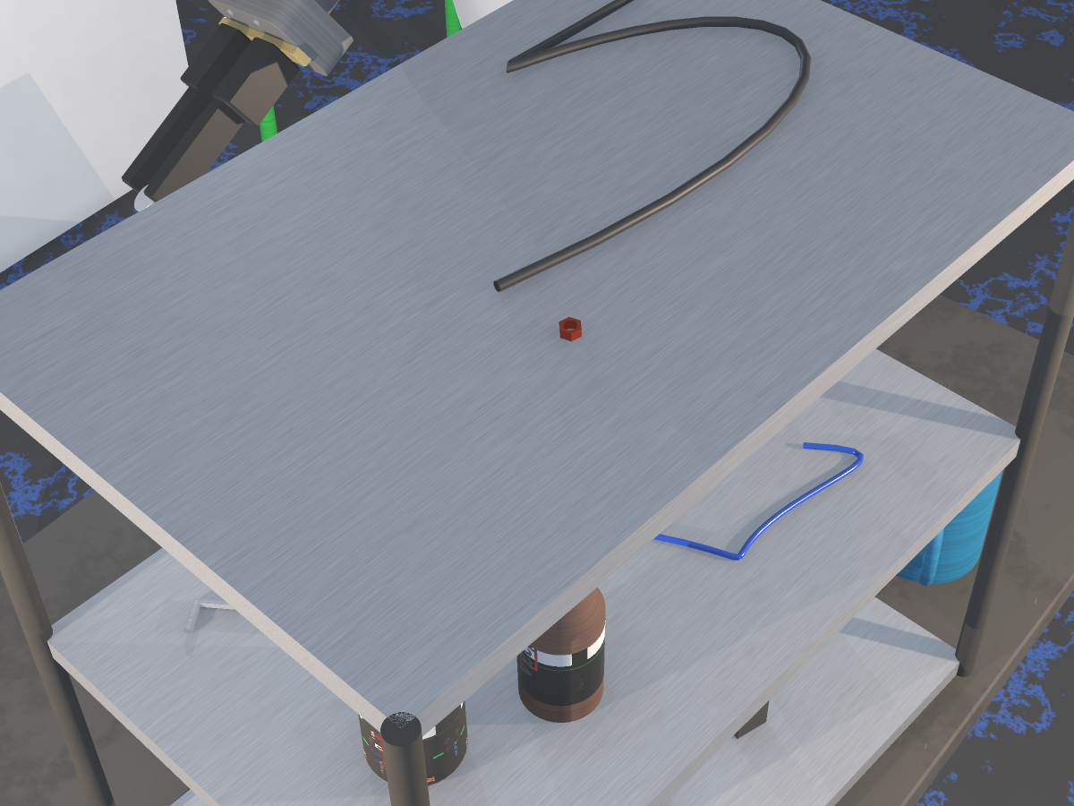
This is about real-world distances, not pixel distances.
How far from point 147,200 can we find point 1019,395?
739mm

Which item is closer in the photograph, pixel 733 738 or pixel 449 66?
pixel 449 66

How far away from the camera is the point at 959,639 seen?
1143 millimetres

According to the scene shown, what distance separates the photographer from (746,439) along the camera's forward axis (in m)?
0.693

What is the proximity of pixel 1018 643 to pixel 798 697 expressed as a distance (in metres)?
0.174

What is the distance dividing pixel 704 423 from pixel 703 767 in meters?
0.462

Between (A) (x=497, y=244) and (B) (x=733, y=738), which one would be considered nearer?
(A) (x=497, y=244)

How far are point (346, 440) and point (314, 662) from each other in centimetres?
11.1

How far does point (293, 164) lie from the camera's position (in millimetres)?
832

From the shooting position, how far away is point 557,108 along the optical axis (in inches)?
33.97

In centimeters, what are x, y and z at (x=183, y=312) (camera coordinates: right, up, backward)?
(-16.1, 4.1, -75.3)

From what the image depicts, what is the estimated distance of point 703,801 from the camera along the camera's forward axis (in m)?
1.077

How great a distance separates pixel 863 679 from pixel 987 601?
0.340 feet

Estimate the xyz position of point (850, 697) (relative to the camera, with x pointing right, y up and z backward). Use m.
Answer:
(0.215, -0.201, -1.133)

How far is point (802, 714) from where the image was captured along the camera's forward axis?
3.688 ft

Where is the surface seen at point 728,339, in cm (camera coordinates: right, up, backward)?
(8.5, 2.8, -73.4)

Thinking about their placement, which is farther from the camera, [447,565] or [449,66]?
[449,66]

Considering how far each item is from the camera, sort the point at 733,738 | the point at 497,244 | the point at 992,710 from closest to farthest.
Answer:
the point at 497,244 < the point at 733,738 < the point at 992,710

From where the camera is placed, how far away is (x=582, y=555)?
25.48 inches

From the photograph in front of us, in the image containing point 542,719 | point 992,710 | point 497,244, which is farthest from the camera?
point 992,710

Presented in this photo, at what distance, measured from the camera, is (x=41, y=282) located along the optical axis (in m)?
0.769

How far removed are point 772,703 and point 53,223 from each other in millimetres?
2065

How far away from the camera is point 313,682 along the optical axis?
2.878 ft
